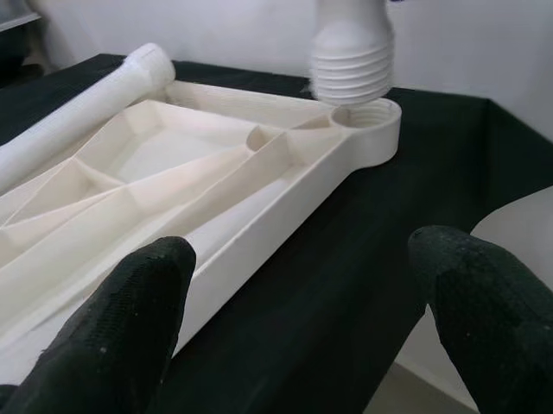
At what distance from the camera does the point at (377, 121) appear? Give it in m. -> 0.292m
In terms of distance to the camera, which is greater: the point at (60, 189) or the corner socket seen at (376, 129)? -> The point at (60, 189)
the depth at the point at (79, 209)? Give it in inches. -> 10.1in
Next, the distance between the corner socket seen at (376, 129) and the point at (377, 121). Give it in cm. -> 4.0cm
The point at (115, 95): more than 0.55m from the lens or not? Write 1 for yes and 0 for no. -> 0
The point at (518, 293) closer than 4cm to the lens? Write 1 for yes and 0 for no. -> 0
